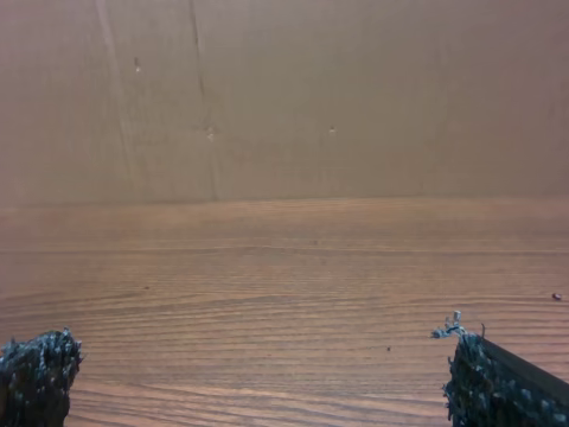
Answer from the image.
The camera is separated from the point at (381,352) by 333 millimetres.
Relative to the camera, the point at (57,282) sits at a depth of 454 millimetres.
The point at (314,70) and the point at (57,282) sit about 445 millimetres from each other.
From the lens, the point at (10,183) is about 678 millimetres away.
The point at (324,342) has a depth from the camera of 348 millimetres.
